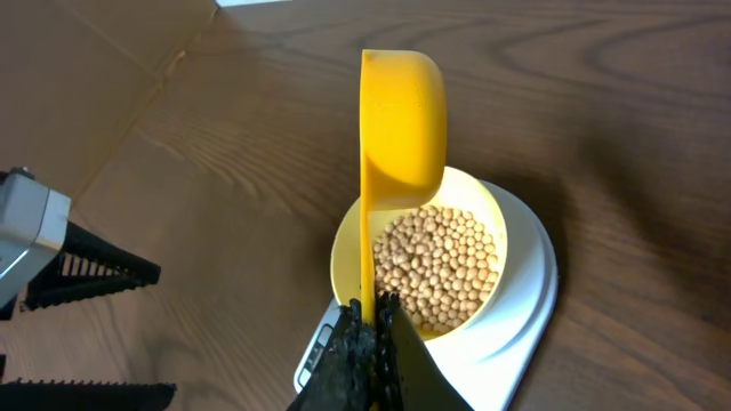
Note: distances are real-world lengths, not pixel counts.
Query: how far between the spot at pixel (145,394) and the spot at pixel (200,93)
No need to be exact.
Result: 61 cm
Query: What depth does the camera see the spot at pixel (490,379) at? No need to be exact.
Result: 23 cm
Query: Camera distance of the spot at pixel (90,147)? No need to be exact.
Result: 76 cm
